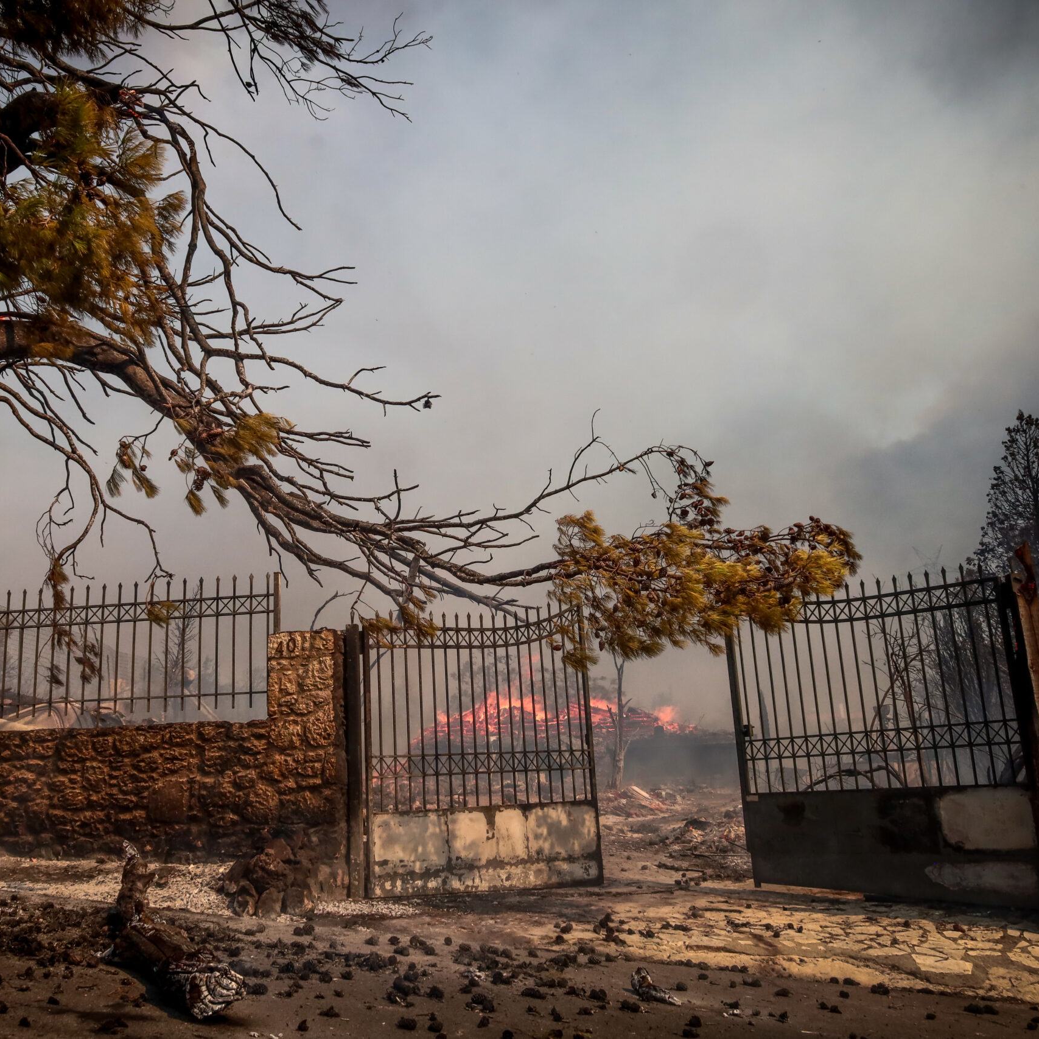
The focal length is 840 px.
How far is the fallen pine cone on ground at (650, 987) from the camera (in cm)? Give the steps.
Endpoints: (637, 967), (679, 1004)
Physical span ~ 34.3 cm
Span in the image = sqrt((679 - 637)**2 + (1004 - 967)**2) = 56 px
Distance from the camera = focal length * physical span / span in the image = 840 * 34.3 / 56 = 514.5 cm
